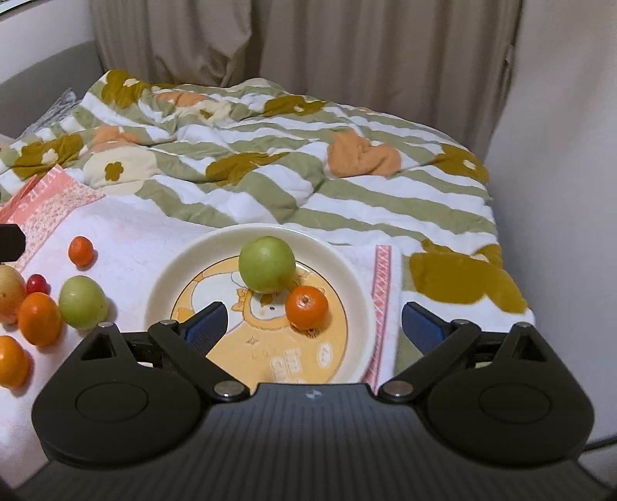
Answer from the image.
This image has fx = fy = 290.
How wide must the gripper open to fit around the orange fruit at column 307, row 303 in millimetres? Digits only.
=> 36
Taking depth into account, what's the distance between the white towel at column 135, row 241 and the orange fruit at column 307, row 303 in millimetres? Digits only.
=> 231
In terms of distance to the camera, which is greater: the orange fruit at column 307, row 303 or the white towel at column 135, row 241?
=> white towel
